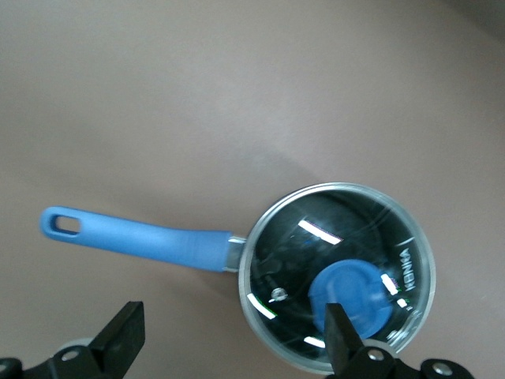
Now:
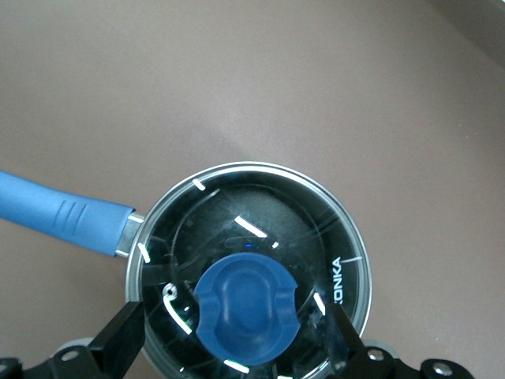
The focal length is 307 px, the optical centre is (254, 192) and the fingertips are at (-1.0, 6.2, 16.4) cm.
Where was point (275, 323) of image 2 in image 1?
[371, 307]
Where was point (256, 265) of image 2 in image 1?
[351, 268]
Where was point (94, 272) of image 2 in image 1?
[191, 284]
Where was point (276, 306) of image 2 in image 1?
[370, 295]
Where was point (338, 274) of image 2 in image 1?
[406, 262]
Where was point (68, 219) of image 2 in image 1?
[188, 250]
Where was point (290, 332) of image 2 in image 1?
[384, 312]
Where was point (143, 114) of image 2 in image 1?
[209, 146]
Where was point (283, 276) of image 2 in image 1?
[372, 274]
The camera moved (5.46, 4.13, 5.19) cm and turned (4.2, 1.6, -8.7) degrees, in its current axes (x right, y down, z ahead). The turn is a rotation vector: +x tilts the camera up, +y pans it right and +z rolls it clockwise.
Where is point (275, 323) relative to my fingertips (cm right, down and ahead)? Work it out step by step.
Match in image 1: (371, 307)
Lens distortion: small
With the camera's turn undone = (371, 307) rotated by (-4.2, -1.6, 8.7) degrees = (344, 348)
Shift in x = 344 - 275 = 69 px
Pixels from centre = 344 - 254 = 90 px
Depth = (focal length · move right - pixels from centre · move ahead) / shift = (307 · 5.46 - 90 · 5.19) / 69 = (1676.22 - 467.1) / 69 = 1209.12 / 69 = 17.5 cm
Right of the camera = (x - centre x) · depth / focal length = (275 - 254) · 17.5 / 307 = 1.2 cm
Down from the camera = (y - centre y) · depth / focal length = (323 - 192) · 17.5 / 307 = 7.5 cm
From the fingertips = (right, down, depth) - fingertips = (1.2, 7.5, 17.5) - (-1.0, 6.2, 16.4) = (2.2, 1.3, 1.1) cm
Between the fingers? maybe
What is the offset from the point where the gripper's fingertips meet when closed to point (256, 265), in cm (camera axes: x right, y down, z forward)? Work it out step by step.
Match in image 1: (351, 268)
Lens distortion: small
With the camera's turn undone = (351, 268) rotated by (-4.2, -1.6, 8.7) degrees = (329, 305)
Shift in x = 329 - 256 = 73 px
Pixels from centre = 329 - 254 = 75 px
Depth = (focal length · move right - pixels from centre · move ahead) / shift = (307 · 5.46 - 75 · 5.19) / 73 = (1676.22 - 389.25) / 73 = 1286.97 / 73 = 17.6 cm
Right of the camera = (x - centre x) · depth / focal length = (256 - 254) · 17.6 / 307 = 0.1 cm
Down from the camera = (y - centre y) · depth / focal length = (265 - 192) · 17.6 / 307 = 4.2 cm
From the fingertips = (right, down, depth) - fingertips = (0.1, 4.2, 17.6) - (-1.0, 6.2, 16.4) = (1.1, -2.0, 1.2) cm
Between the fingers? no
